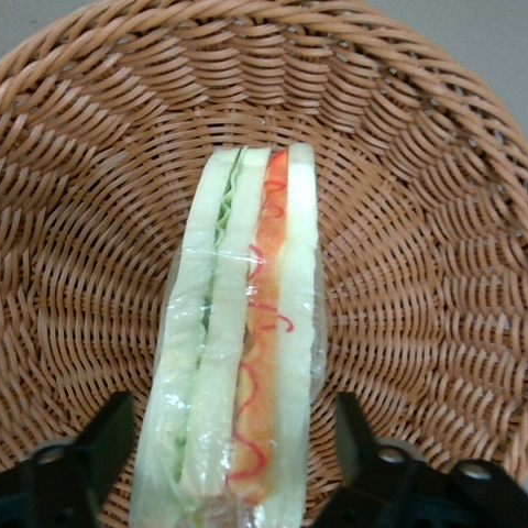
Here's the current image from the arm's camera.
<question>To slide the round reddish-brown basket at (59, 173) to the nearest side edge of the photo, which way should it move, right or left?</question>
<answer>left</answer>
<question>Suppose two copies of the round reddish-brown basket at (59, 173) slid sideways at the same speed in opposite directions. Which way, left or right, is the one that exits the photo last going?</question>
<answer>right</answer>
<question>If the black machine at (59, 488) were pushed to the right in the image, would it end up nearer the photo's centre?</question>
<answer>yes</answer>
